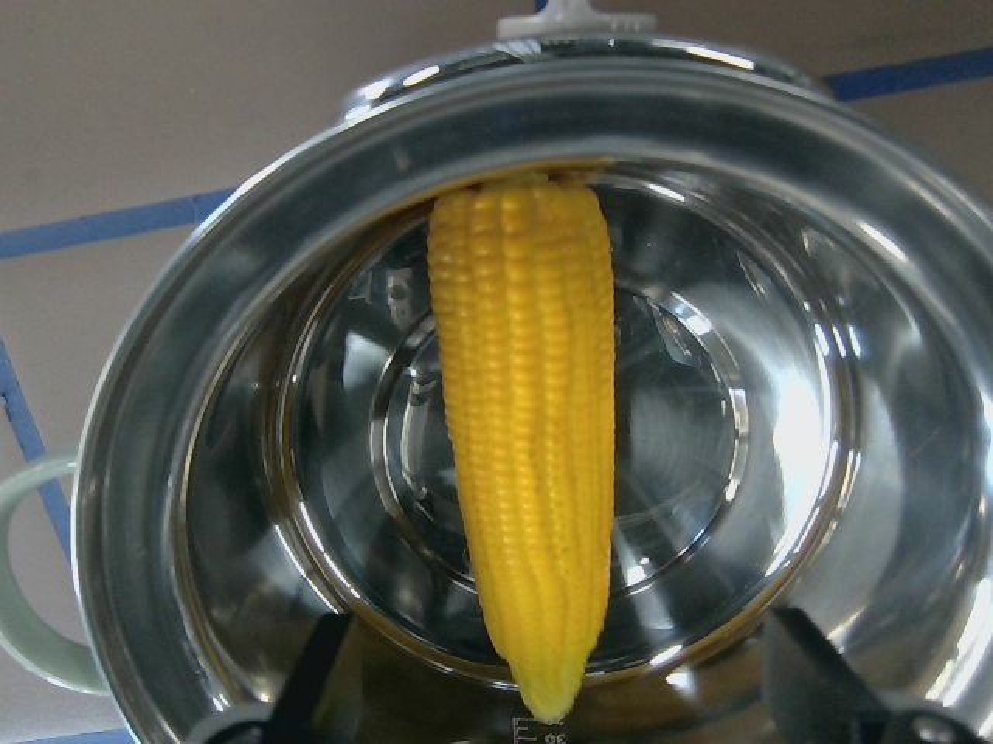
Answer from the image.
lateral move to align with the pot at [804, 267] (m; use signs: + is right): 0.078
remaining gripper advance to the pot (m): 0.061
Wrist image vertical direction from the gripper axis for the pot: up
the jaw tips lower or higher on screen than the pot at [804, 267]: lower
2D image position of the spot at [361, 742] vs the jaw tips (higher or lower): lower
